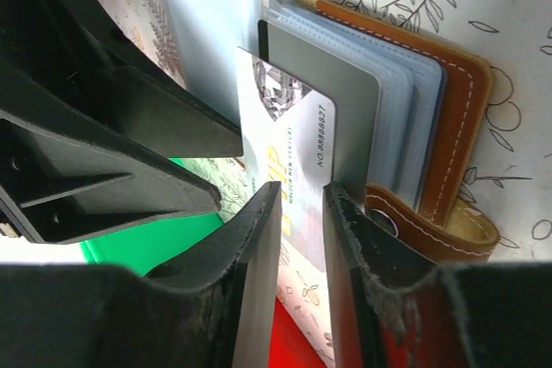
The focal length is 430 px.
For someone behind the camera facing the same way, is the card holder at (444, 229) on their left-hand side?
A. no B. yes
A.
Of two statements, 'the card holder at (444, 229) is left of the centre' and 'the card holder at (444, 229) is right of the centre', which is true, the second or the first?
A. the first B. the second
B.
